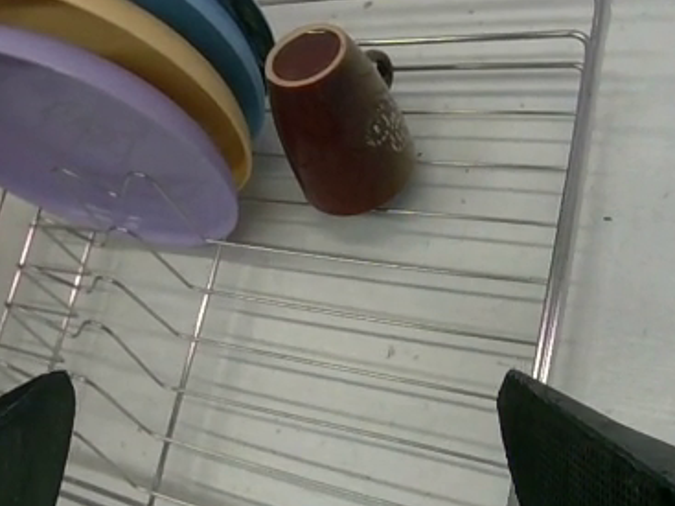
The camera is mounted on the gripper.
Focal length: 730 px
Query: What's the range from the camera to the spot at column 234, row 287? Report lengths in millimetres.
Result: 448 millimetres.
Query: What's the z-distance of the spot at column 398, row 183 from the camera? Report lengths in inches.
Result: 15.1 inches.
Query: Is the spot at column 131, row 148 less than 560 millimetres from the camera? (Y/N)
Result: Y.
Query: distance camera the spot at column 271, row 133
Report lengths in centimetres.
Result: 47.5 centimetres.
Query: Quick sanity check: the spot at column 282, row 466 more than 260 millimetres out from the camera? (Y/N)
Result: Y.
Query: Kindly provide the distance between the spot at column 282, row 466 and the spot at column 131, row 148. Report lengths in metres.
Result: 0.193 metres.
